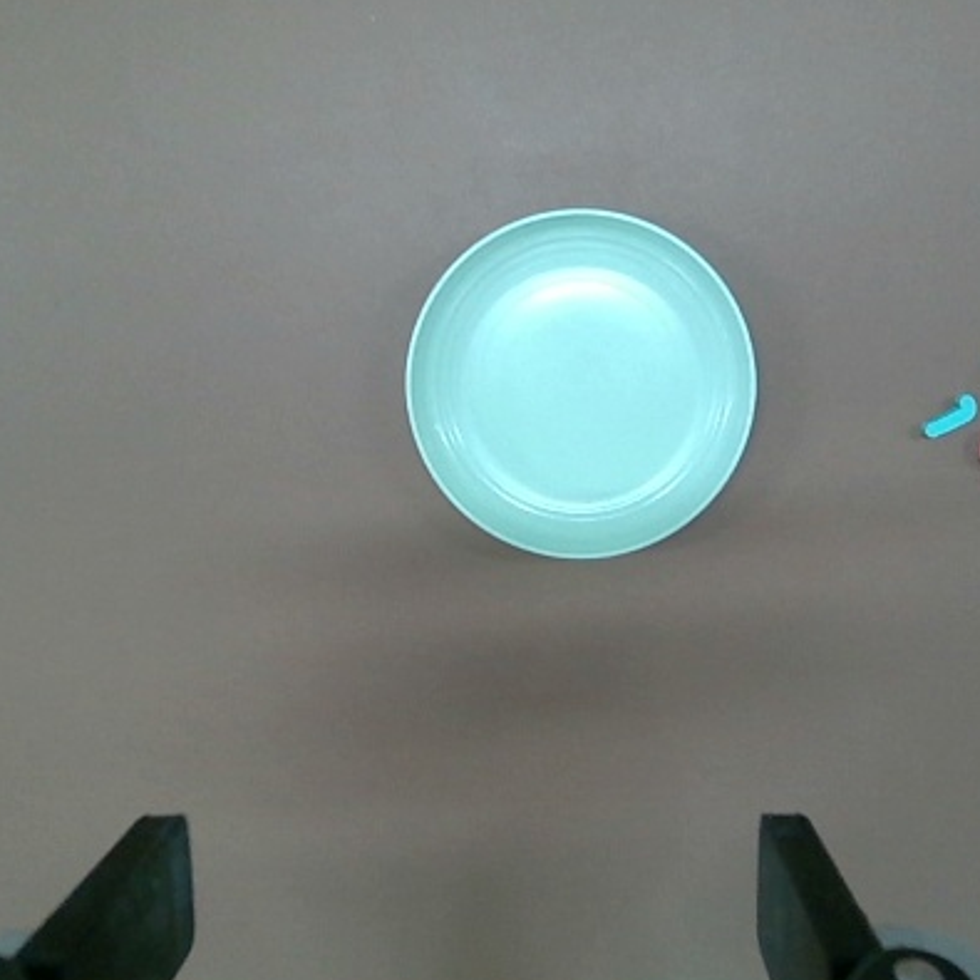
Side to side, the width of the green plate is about 19.6 cm.
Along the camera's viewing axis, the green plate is 56.1 cm out.
